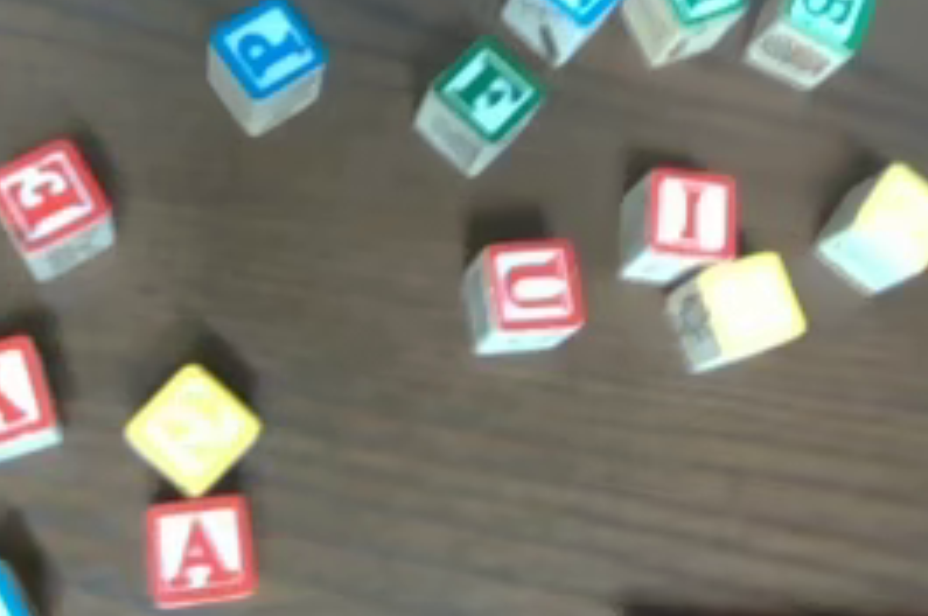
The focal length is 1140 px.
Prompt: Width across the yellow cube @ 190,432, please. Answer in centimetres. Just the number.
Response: 3.2

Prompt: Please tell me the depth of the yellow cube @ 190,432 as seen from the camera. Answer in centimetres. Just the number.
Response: 34.5

